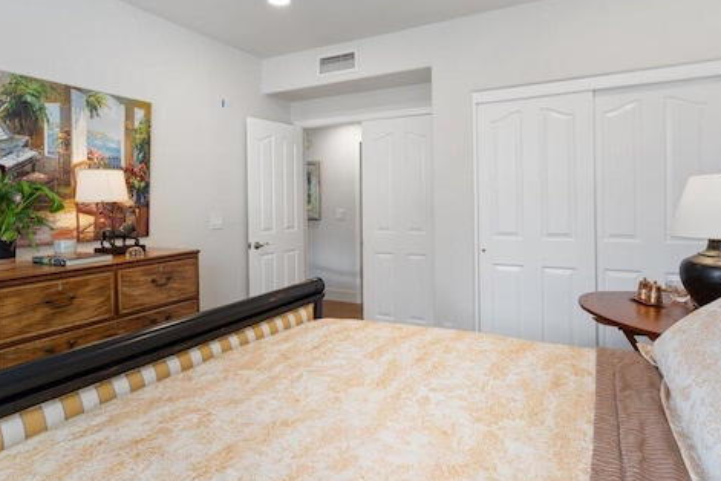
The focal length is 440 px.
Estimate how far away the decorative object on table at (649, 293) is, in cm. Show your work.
Opposite edges: (632, 297), (662, 297)
Actual span ≈ 14.9 cm
Span in pixels = 662 - 632 = 30 px
Depth = focal length * actual span / span in pixels = 440 * 14.9 / 30 = 218.5 cm
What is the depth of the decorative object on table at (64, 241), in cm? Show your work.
Opposite edges: (64, 227), (64, 258)
Actual span ≈ 16.5 cm
Span in pixels = 258 - 227 = 31 px
Depth = focal length * actual span / span in pixels = 440 * 16.5 / 31 = 234.2 cm
